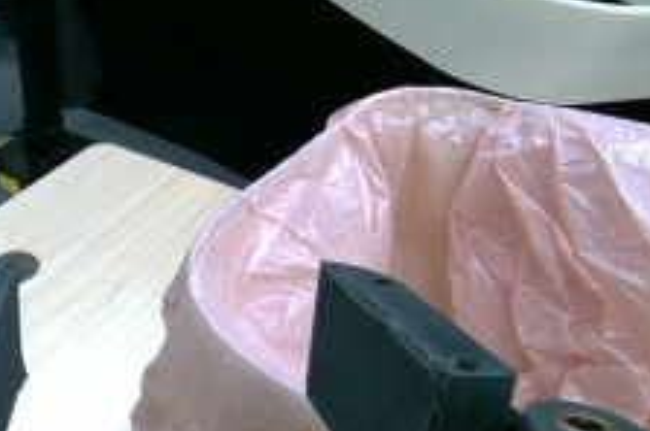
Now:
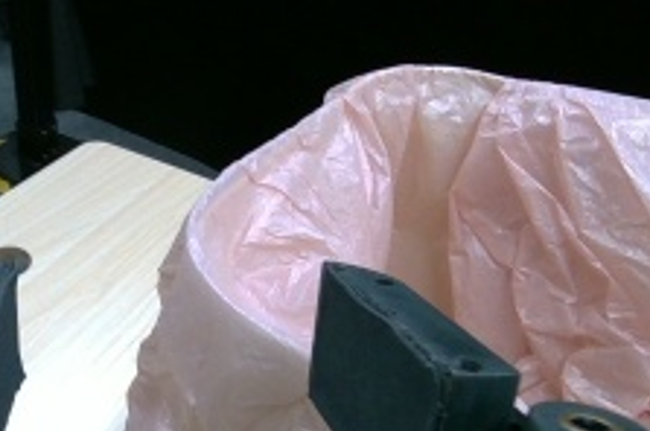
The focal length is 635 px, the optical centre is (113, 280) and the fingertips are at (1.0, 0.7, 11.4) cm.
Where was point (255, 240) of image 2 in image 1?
[254, 270]
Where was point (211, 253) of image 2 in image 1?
[212, 286]
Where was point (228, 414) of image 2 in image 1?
out of view
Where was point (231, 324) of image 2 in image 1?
[230, 363]
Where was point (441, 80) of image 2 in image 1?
[441, 100]
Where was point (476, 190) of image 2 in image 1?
[475, 209]
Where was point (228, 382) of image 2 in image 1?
[230, 416]
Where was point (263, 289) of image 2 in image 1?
[262, 320]
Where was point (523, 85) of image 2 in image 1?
[521, 107]
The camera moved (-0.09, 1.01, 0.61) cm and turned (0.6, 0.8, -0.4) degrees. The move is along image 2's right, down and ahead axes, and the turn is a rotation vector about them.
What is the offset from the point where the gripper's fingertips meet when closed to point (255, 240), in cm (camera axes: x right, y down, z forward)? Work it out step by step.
Match in image 1: (254, 270)
Lens distortion: small
Corrected for the turn = (254, 270) rotated by (-0.6, -0.8, 0.4) degrees = (245, 278)
Parallax in y = 278 - 240 = 38 px
Pixels from centre = 278 - 280 = -2 px
Depth = (focal length · move down - pixels from centre · move ahead) / parallax = (635 · 1.01 - (-2) · 0.61) / 38 = (641.35 - (-1.22)) / 38 = 642.57 / 38 = 16.9 cm
Right of the camera = (x - centre x) · depth / focal length = (255 - 113) · 16.9 / 635 = 3.8 cm
Down from the camera = (y - centre y) · depth / focal length = (240 - 280) · 16.9 / 635 = -1.1 cm
From the fingertips = (right, down, depth) - fingertips = (3.8, -1.1, 16.9) - (1.0, 0.7, 11.4) = (2.8, -1.8, 5.5) cm
Between the fingers? no
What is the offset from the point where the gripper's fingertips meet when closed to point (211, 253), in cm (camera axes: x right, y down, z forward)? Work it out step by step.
Match in image 1: (212, 286)
Lens distortion: small
Corrected for the turn = (212, 286) rotated by (-0.6, -0.8, 0.4) degrees = (203, 293)
Parallax in y = 293 - 253 = 40 px
Pixels from centre = 293 - 280 = 13 px
Depth = (focal length · move down - pixels from centre · move ahead) / parallax = (635 · 1.01 - 13 · 0.61) / 40 = (641.35 - 7.93) / 40 = 633.42 / 40 = 15.8 cm
Right of the camera = (x - centre x) · depth / focal length = (211 - 113) · 15.8 / 635 = 2.4 cm
Down from the camera = (y - centre y) · depth / focal length = (253 - 280) · 15.8 / 635 = -0.7 cm
From the fingertips = (right, down, depth) - fingertips = (2.4, -0.7, 15.8) - (1.0, 0.7, 11.4) = (1.4, -1.4, 4.4) cm
Between the fingers? no
